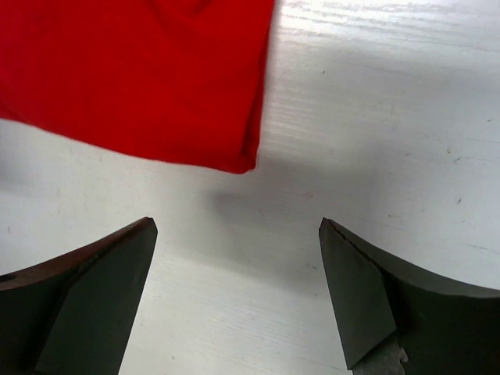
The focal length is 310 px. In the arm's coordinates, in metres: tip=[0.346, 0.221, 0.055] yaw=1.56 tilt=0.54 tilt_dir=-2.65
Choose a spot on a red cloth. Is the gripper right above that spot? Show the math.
Red cloth: pixel (157, 80)
Where the gripper would land: (258, 192)
Error right in the image ≈ -0.058 m
Error up in the image ≈ 0.063 m
Image right, in the arm's axes = (cos(yaw), sin(yaw)) = (cos(1.56), sin(1.56)) = (0.011, 1.000)
Image up, in the arm's axes = (-sin(yaw), cos(yaw)) = (-1.000, 0.011)
Move = error right × image right + error up × image up = -0.058 × (0.011, 1.000) + 0.063 × (-1.000, 0.011) = (-0.064, -0.057) m
Target = tip + move = (0.346, 0.221) + (-0.064, -0.057) = (0.282, 0.164) m
Length of the move = √((-0.064)² + (-0.057)²) = 0.086 m
Lined up (within 0.02 m)? 0.086 ≥ 0.02, so no
